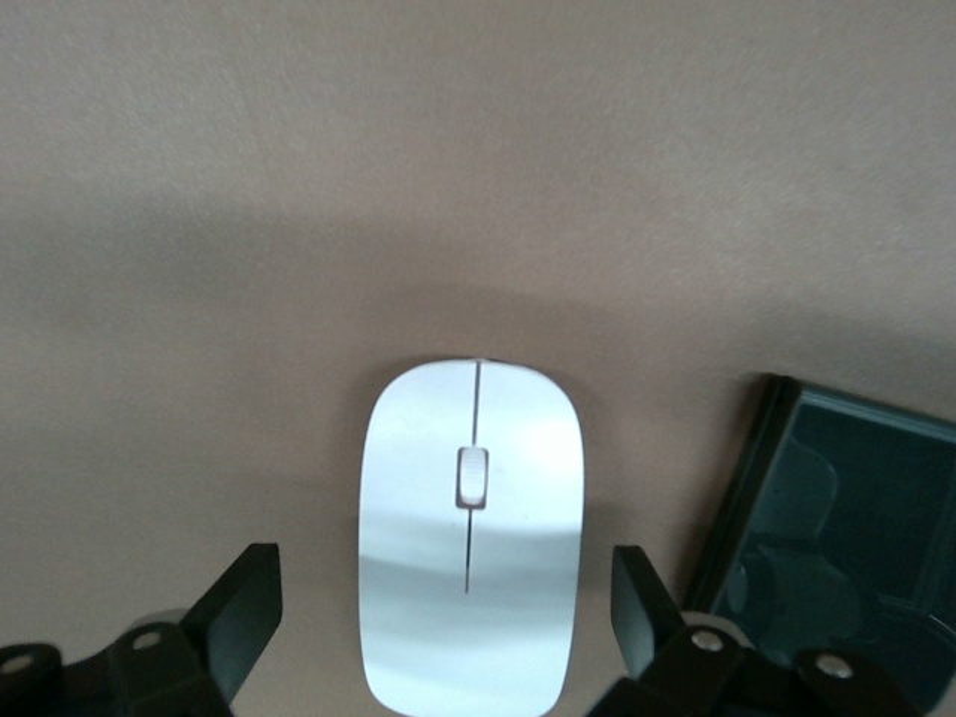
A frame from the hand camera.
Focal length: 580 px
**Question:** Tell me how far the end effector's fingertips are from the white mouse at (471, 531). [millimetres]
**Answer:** Approx. 38 mm

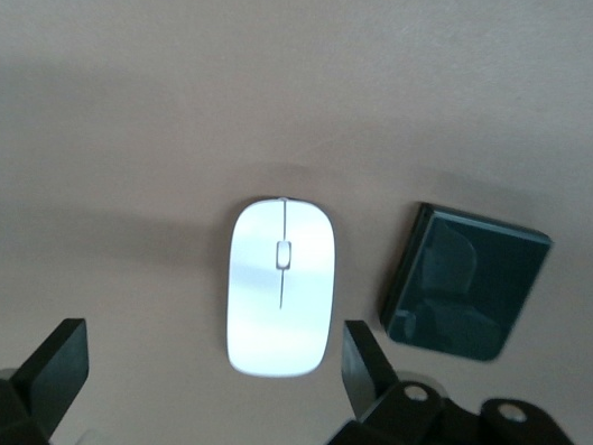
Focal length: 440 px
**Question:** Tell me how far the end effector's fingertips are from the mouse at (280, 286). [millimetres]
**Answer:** Approx. 68 mm

